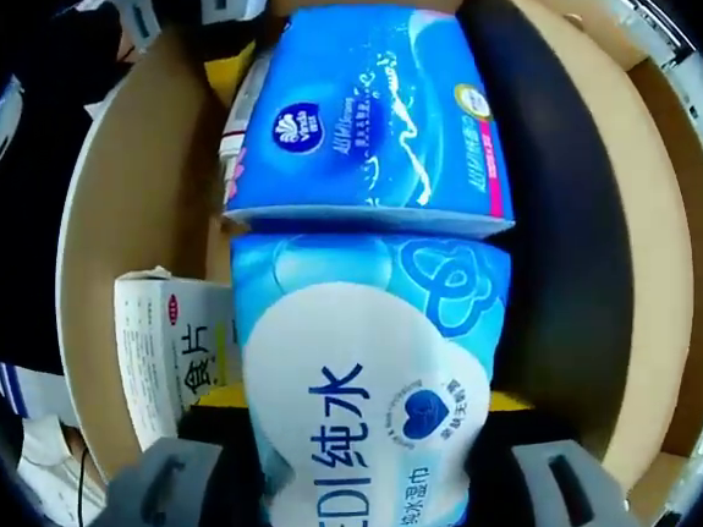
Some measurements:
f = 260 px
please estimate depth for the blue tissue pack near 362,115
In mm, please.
72 millimetres.
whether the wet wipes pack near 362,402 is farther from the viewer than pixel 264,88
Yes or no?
No.
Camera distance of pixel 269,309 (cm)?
6.5 centimetres.
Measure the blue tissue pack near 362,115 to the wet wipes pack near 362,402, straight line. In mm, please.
84 millimetres.
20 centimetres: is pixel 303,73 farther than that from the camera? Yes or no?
No.
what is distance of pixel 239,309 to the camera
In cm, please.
7.4 centimetres.
